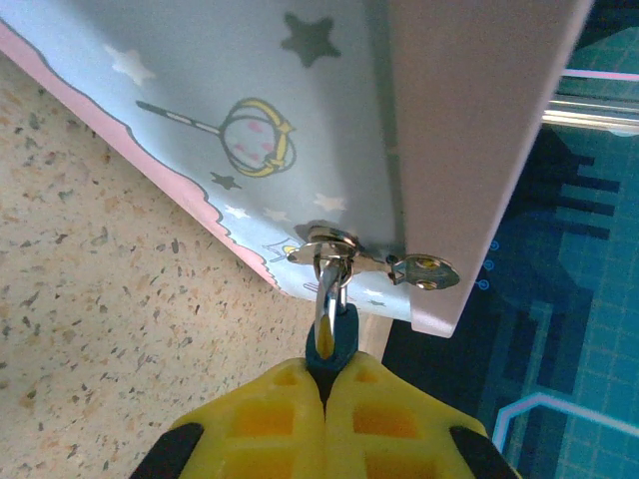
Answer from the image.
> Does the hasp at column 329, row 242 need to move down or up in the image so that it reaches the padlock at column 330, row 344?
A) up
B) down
B)
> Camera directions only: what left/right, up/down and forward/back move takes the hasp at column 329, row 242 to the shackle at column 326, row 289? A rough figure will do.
1 millimeter left, 10 millimeters down and 4 millimeters back
